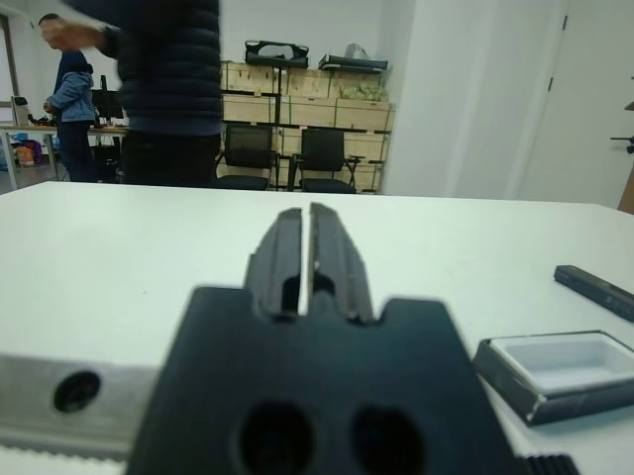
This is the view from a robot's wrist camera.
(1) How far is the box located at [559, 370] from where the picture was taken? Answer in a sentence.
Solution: The box located at [559, 370] has a depth from the camera of 20.7 centimetres.
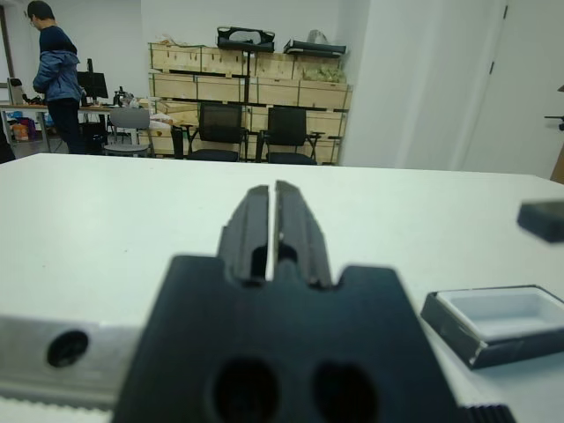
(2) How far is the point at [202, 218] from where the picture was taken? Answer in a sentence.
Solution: The point at [202, 218] has a depth from the camera of 38.4 centimetres.
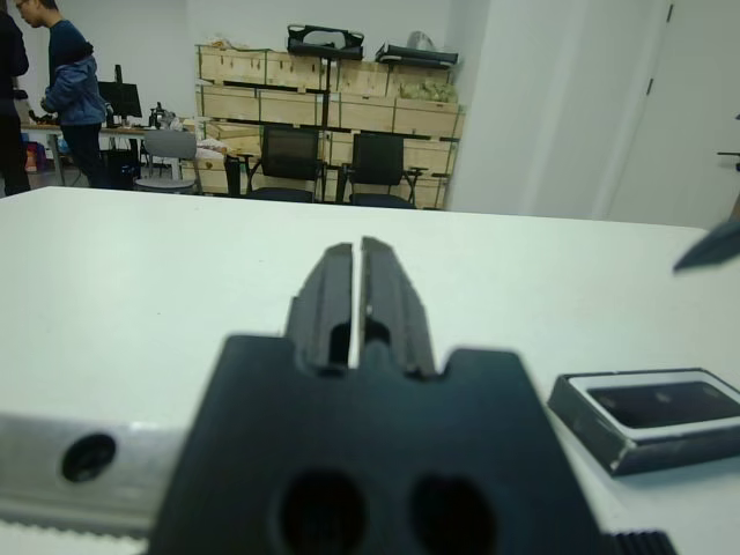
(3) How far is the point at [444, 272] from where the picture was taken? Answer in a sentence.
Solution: The point at [444, 272] has a depth from the camera of 42.4 centimetres.
